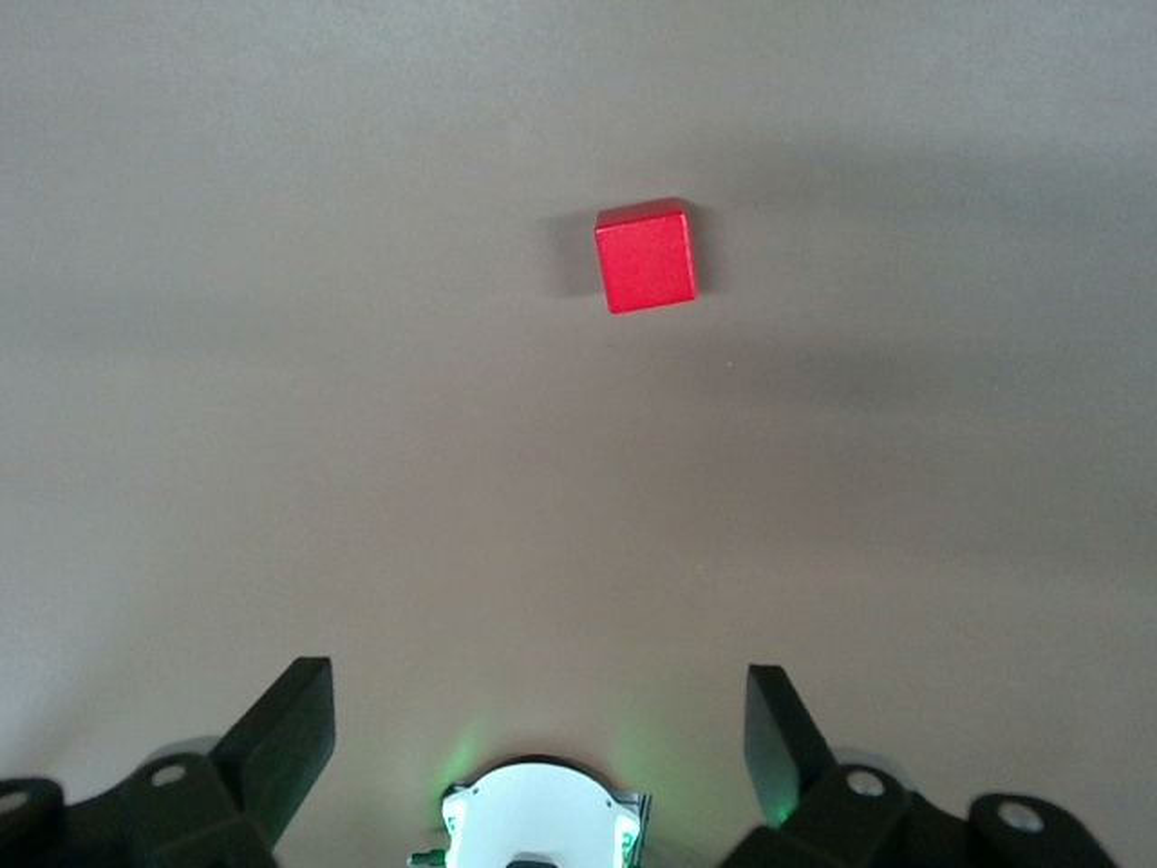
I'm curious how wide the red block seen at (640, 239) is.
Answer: 4.9 cm.
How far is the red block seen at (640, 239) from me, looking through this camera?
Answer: 37.5 cm.
